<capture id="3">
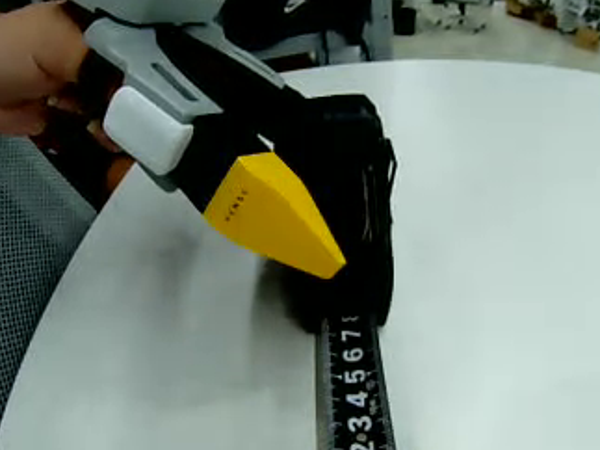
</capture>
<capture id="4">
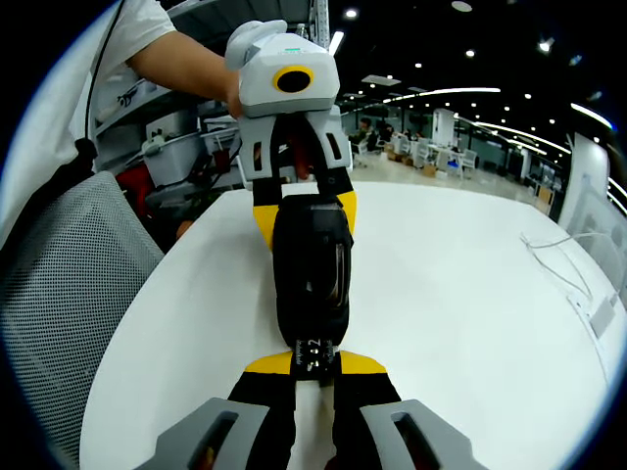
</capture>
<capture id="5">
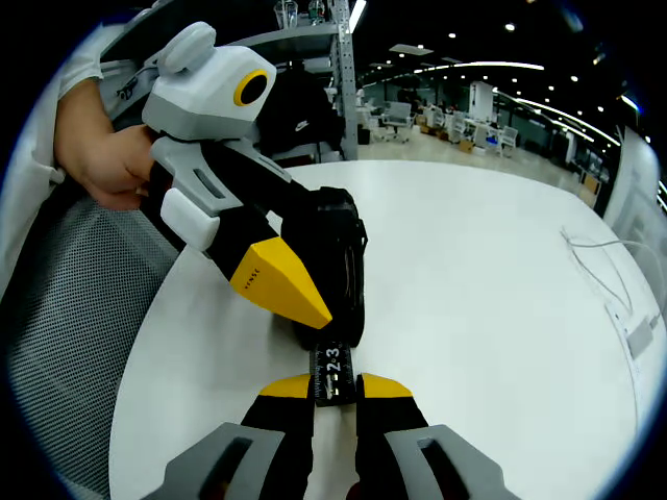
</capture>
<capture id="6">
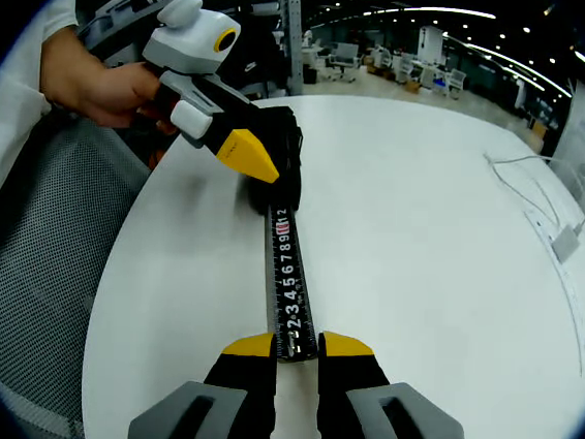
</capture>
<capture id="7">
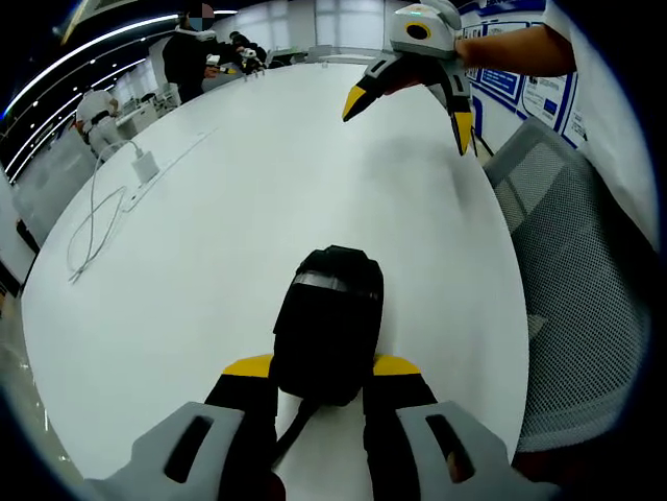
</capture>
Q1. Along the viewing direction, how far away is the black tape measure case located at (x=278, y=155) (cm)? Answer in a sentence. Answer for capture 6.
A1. The black tape measure case located at (x=278, y=155) sits 18.1 cm from the camera.

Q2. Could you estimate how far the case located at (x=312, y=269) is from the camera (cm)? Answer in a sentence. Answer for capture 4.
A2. The camera is separated from the case located at (x=312, y=269) by 10.9 cm.

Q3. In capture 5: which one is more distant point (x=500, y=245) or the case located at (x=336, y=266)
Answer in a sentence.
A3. Comparing point (x=500, y=245) with the case located at (x=336, y=266), the object at greater depth is point (x=500, y=245).

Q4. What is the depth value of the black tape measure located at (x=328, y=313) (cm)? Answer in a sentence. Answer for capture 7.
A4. Relative to the camera, the black tape measure located at (x=328, y=313) sits at a depth of 8.2 cm.

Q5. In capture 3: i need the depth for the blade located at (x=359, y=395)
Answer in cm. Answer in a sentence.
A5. Seen from the camera, the blade located at (x=359, y=395) lies at a depth of 12.0 cm.

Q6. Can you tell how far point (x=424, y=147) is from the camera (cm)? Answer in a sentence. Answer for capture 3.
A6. Measured from the camera, point (x=424, y=147) is 28.0 cm away.

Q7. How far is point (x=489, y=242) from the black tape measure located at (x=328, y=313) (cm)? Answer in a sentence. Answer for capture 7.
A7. The segment joining point (x=489, y=242) and the black tape measure located at (x=328, y=313) has a length of 23.6 cm.

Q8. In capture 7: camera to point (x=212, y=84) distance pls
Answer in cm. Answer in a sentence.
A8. Along the camera's viewing axis, point (x=212, y=84) is 91.5 cm out.

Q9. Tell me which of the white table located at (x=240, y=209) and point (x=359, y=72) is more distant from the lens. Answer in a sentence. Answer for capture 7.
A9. Between the white table located at (x=240, y=209) and point (x=359, y=72), the one lying at greater depth is point (x=359, y=72).

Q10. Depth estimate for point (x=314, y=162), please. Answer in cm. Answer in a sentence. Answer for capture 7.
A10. The camera sees point (x=314, y=162) at a depth of 29.6 cm.

